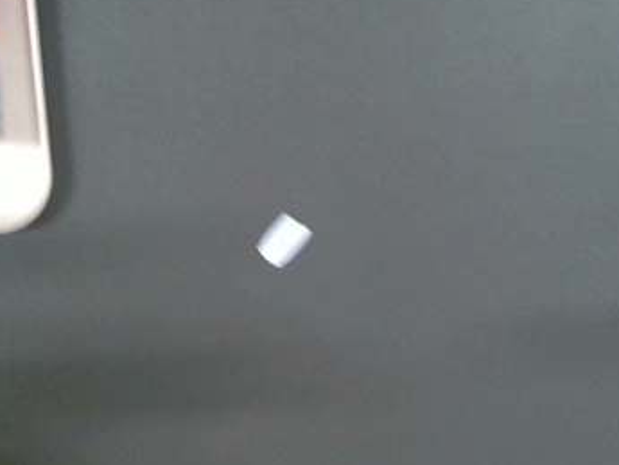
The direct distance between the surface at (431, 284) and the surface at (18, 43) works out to 269 mm.
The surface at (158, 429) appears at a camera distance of 437 mm.
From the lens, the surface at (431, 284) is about 417 mm away.
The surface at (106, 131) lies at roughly 395 mm from the camera.
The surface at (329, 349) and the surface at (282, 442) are 71 mm apart.
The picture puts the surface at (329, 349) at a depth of 425 mm.
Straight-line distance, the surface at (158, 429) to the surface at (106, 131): 187 mm.
